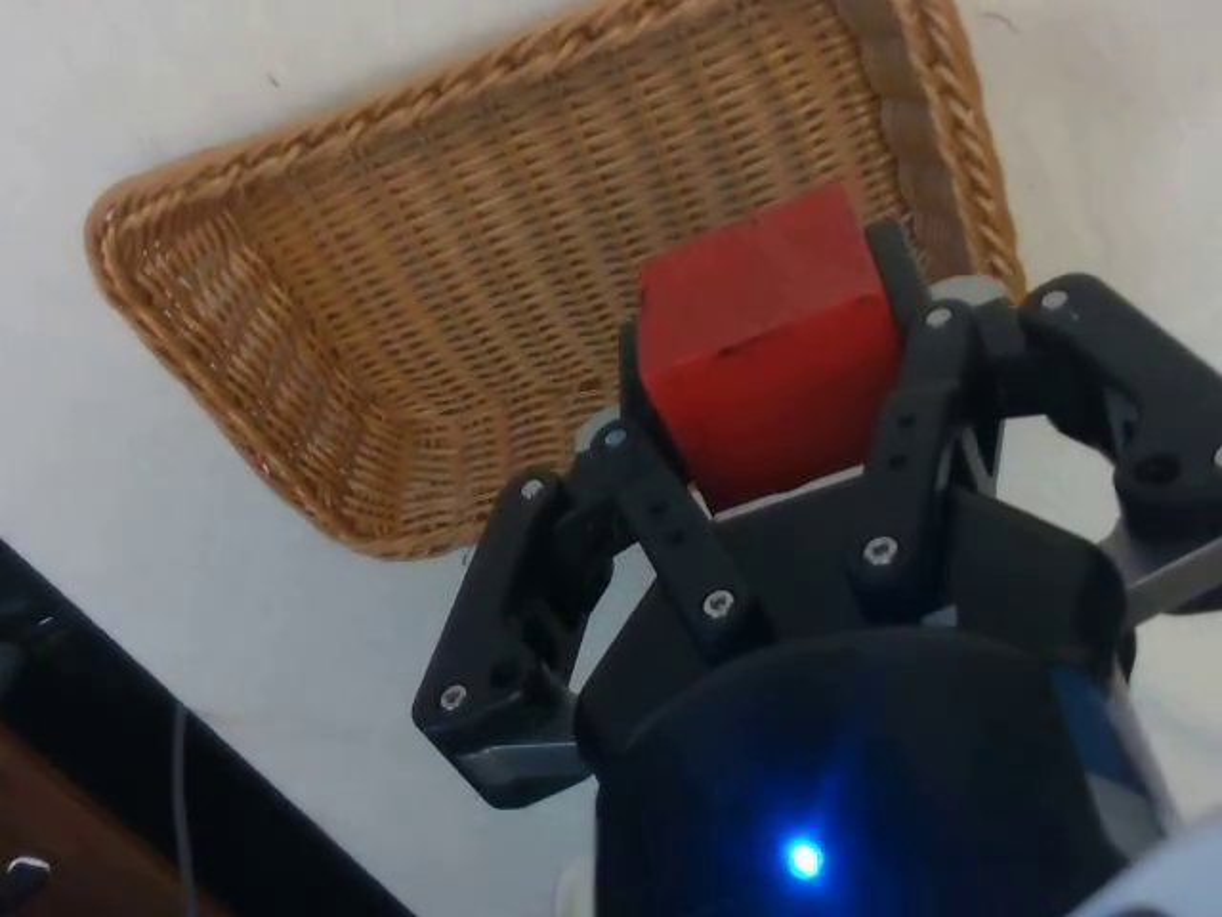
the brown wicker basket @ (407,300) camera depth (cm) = 46
